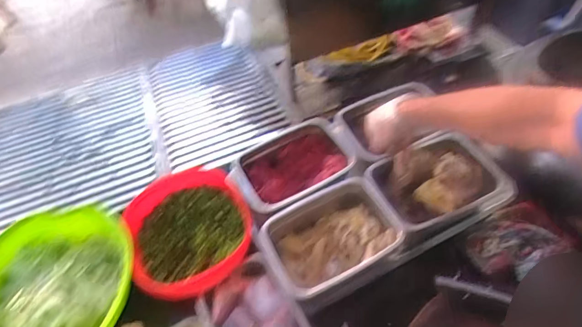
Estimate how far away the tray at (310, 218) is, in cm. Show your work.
Opposite edges: (274, 270), (384, 205)
Actual size ≈ 22.1 cm
Apparent size = √((384 - 274)² + (270 - 205)²) = 128 px
Focal length ≈ 360 px
Depth = focal length · actual size / apparent size = 360 · 22.1 / 128 = 62.2 cm
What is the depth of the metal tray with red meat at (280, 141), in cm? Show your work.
Opposite edges: (241, 193), (344, 137)
Actual size ≈ 22.7 cm
Apparent size = √((344 - 241)² + (193 - 137)²) = 117 px
Depth = focal length · actual size / apparent size = 360 · 22.7 / 117 = 69.8 cm
